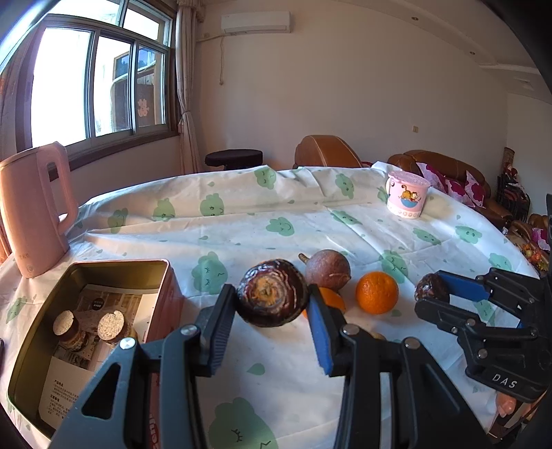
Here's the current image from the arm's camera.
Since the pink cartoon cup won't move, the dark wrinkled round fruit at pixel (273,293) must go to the right in the image to meet it.
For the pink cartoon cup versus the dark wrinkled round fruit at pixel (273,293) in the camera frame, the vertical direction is up.
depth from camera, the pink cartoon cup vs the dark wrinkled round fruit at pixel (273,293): farther
